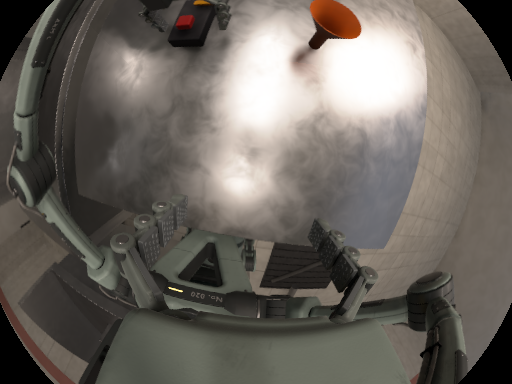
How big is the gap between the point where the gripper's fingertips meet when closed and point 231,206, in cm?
20.2

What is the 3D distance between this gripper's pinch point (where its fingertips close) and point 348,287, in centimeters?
9.8

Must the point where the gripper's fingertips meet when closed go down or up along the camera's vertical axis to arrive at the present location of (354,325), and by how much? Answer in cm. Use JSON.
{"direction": "down", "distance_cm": 1.8}

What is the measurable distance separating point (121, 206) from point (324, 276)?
1949 millimetres

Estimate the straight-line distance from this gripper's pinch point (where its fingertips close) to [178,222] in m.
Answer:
0.063

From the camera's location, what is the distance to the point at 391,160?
32.2 centimetres

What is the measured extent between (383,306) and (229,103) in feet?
1.470

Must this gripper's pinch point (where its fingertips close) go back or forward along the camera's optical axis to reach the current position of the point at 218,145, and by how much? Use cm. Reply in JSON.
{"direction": "forward", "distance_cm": 15.5}

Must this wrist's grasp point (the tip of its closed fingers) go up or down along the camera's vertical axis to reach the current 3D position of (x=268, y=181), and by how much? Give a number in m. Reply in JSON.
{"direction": "up", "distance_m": 0.045}

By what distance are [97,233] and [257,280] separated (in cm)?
151.4

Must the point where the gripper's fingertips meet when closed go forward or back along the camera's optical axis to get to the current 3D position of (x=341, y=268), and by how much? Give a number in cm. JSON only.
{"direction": "back", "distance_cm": 5.3}

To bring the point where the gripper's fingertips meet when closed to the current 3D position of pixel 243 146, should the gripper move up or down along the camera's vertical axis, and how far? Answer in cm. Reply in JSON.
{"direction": "up", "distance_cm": 10.9}

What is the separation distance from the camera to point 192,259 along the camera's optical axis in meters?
0.451

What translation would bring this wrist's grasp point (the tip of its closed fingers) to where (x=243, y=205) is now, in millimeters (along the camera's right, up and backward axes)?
(-21, -4, -196)

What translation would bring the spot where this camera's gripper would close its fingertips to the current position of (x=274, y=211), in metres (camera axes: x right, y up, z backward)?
(0.043, -0.017, -0.204)

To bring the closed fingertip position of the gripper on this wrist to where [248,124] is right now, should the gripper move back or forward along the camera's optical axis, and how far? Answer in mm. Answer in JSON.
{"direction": "forward", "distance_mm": 145}

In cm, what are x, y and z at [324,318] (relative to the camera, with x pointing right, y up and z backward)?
(2.3, -4.3, -4.2)

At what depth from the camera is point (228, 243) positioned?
0.540 metres

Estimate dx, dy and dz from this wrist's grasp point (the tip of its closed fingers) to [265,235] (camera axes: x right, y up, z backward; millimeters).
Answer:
(26, -74, -222)

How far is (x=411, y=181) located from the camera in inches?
13.51
